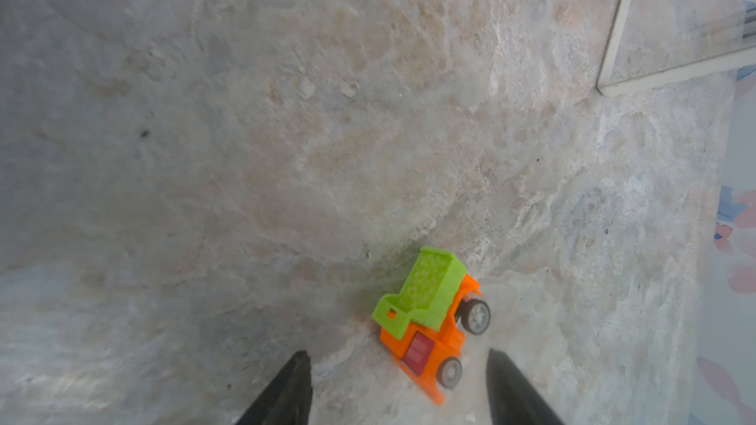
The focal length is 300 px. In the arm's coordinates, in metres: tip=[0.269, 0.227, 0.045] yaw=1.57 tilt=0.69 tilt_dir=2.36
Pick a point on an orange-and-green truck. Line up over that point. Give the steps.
Orange-and-green truck: at (429, 323)
Going straight down, the gripper lands at: (354, 328)
Error right in the picture ≈ 0.020 m
Error up in the picture ≈ 0.007 m
Picture right, in the arm's axes = (cos(yaw), sin(yaw)) = (cos(1.57), sin(1.57)) = (0.001, 1.000)
Picture up, in the arm's axes = (-sin(yaw), cos(yaw)) = (-1.000, 0.001)
Move = error right × picture right + error up × picture up = 0.020 × (0.001, 1.000) + 0.007 × (-1.000, 0.001) = (-0.007, 0.020) m
Target = tip + move = (0.269, 0.227) + (-0.007, 0.020) = (0.262, 0.247) m
Distance to move = √((-0.007)² + 0.020²) = 0.021 m
Already lined up (within 0.02 m)? 0.021 ≥ 0.02, so no
